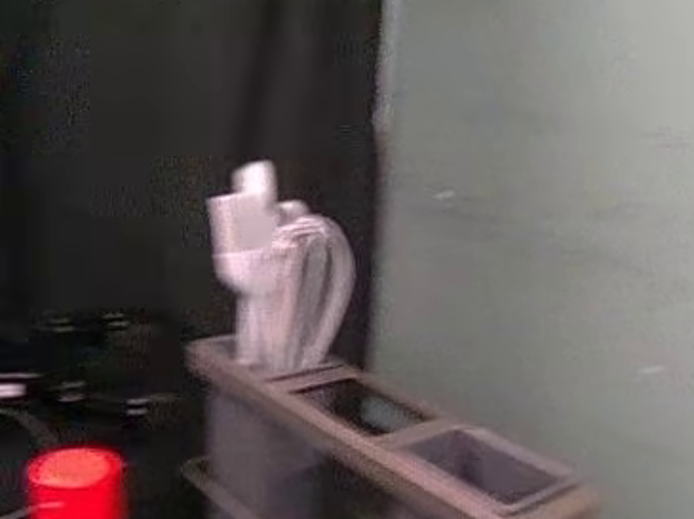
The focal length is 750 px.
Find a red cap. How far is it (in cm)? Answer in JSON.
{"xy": [77, 497], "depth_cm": 25.6}
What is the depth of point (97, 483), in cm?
26.0
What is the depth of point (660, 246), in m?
0.784
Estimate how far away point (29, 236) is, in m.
0.892
